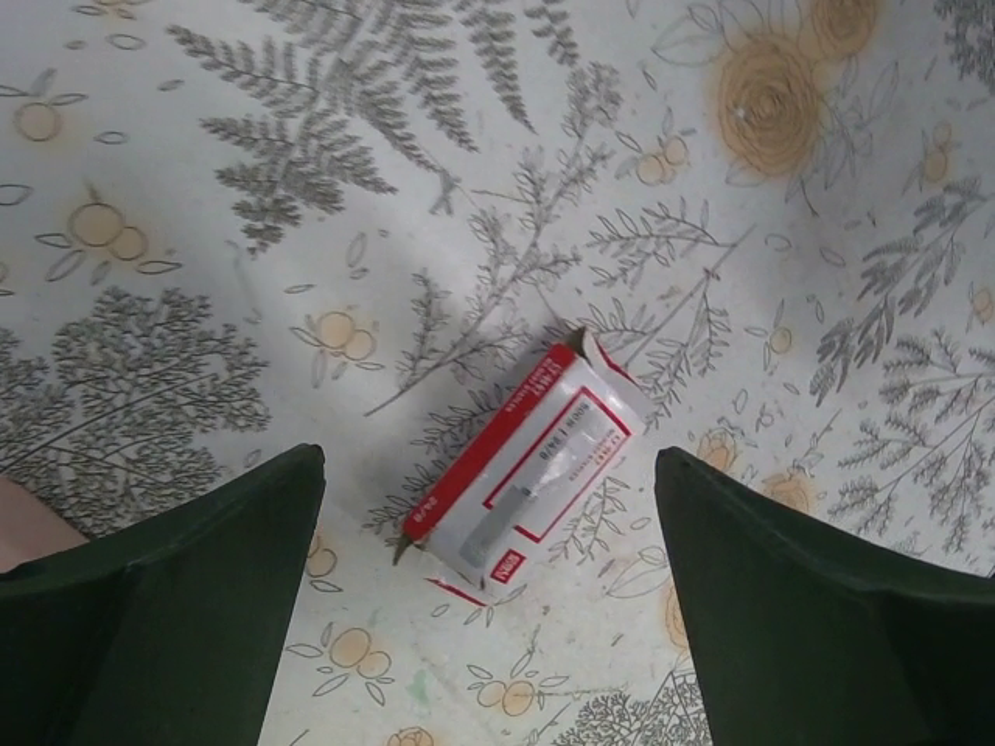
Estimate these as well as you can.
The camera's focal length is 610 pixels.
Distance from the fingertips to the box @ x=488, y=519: 2.6 centimetres.
